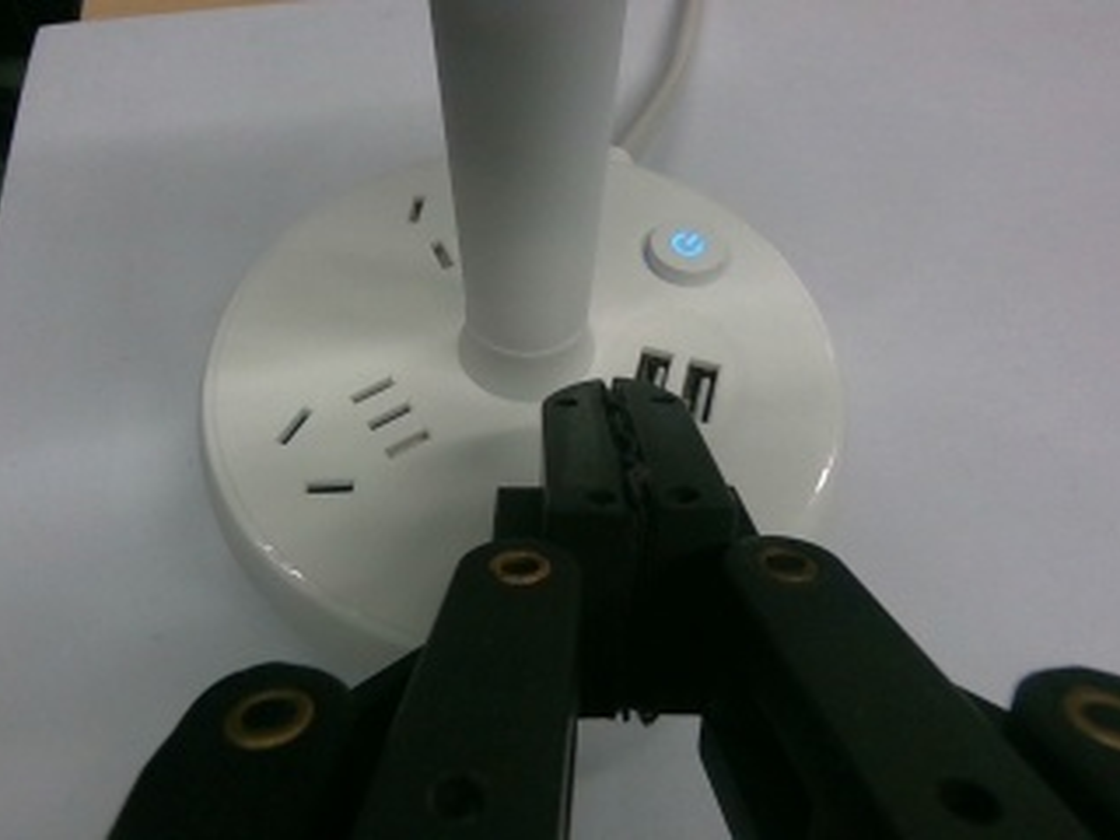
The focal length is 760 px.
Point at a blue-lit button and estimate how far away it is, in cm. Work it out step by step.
Location: (687, 253)
Opposite edges: (645, 253), (726, 253)
Size in the image = 726 - 645 = 81 px
True size: about 1.6 cm
Depth = focal length * true size / size in the image = 760 * 1.6 / 81 = 15.0 cm
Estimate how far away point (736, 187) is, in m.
0.21
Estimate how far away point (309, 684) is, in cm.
6.0
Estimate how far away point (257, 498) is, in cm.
12.2
